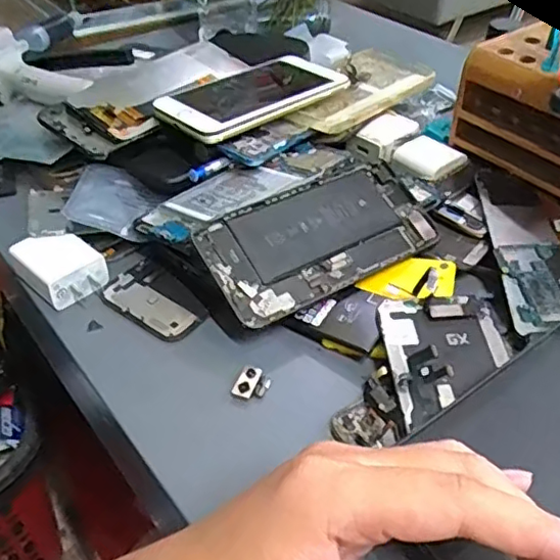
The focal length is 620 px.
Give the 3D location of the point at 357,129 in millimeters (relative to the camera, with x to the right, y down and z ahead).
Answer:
(63, -123, 501)

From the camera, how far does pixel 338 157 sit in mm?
455

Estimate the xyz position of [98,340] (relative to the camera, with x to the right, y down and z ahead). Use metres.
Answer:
(-0.108, 0.036, 0.370)

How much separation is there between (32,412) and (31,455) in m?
0.07

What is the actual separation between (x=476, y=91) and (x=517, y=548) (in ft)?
1.19

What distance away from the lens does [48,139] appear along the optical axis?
0.47 metres

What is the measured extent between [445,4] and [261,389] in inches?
84.88

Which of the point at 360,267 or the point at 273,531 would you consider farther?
the point at 360,267

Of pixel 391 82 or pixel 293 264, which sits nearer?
pixel 293 264

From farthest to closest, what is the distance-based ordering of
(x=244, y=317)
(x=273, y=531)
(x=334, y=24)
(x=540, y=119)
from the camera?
1. (x=334, y=24)
2. (x=540, y=119)
3. (x=244, y=317)
4. (x=273, y=531)

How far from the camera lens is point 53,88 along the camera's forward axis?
529 millimetres

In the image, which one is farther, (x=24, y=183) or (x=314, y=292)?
(x=24, y=183)

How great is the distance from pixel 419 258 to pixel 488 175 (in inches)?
4.09

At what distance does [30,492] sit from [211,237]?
0.57 metres

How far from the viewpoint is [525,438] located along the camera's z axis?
0.30 meters

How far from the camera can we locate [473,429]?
11.69 inches

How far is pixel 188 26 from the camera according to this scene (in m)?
0.75

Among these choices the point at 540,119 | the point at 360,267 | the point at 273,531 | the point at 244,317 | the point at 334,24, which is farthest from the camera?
the point at 334,24

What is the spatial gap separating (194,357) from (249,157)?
164 mm

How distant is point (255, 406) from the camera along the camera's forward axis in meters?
0.34

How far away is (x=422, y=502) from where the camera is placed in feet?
0.64

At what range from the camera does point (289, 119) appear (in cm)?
49.1

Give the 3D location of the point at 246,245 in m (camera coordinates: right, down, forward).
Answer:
(-0.020, -0.021, 0.377)
